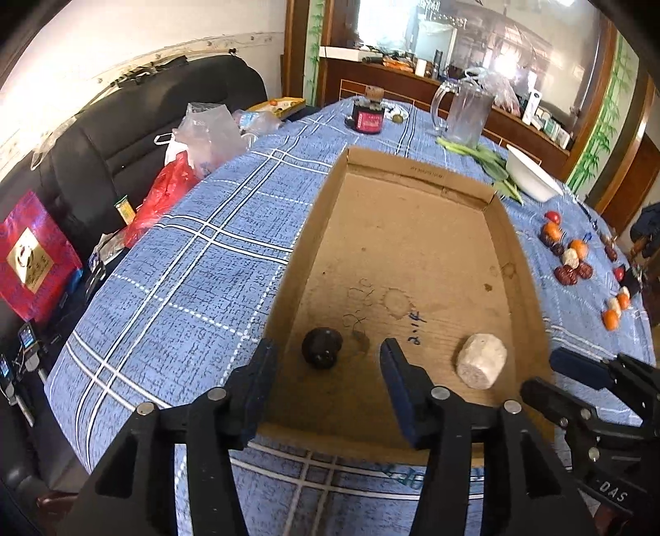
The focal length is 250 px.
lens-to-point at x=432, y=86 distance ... 73 centimeters.
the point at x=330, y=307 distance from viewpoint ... 19 centimeters.
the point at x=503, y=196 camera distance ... 30 centimeters.
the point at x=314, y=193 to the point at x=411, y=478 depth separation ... 16 centimeters.
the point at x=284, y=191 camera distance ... 27 centimeters.
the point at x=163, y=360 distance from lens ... 14 centimeters.
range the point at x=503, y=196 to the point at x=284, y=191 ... 32 centimeters.
